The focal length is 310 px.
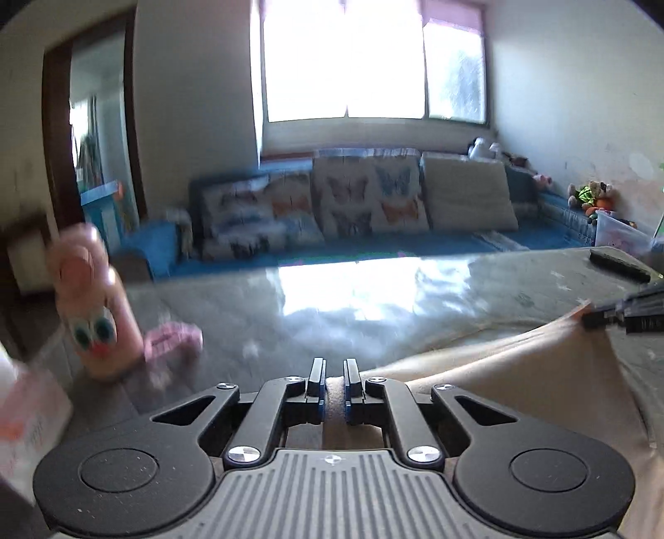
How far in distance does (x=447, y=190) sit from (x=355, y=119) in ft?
3.469

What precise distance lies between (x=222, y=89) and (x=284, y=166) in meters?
0.640

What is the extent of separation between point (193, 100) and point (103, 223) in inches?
74.53

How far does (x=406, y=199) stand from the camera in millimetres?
1633

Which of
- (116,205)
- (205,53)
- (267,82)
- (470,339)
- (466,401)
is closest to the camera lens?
(466,401)

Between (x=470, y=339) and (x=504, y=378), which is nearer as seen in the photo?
(x=504, y=378)

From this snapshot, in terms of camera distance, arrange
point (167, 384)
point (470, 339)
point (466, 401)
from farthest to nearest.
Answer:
point (470, 339) > point (167, 384) > point (466, 401)

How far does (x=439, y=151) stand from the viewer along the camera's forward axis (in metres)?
2.332

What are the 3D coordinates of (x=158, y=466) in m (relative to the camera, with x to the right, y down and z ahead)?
(-0.038, 0.038, 0.050)

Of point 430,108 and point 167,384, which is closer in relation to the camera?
point 167,384

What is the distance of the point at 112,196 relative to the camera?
2.602 metres

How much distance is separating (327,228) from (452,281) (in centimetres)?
126.2

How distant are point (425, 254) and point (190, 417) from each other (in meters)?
1.395

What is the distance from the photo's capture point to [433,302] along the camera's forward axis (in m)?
0.375

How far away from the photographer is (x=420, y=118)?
224.8 cm

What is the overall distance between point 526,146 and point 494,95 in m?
0.660

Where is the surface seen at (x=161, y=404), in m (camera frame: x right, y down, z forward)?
(-0.157, 0.103, 0.233)

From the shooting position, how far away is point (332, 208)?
161.7cm

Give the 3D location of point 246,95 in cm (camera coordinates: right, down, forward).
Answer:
(-52.9, -115.4, 150.7)

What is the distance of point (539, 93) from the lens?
1.614 metres

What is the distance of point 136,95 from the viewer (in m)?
1.330

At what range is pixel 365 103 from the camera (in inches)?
87.86

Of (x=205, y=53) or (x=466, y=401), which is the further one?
(x=205, y=53)
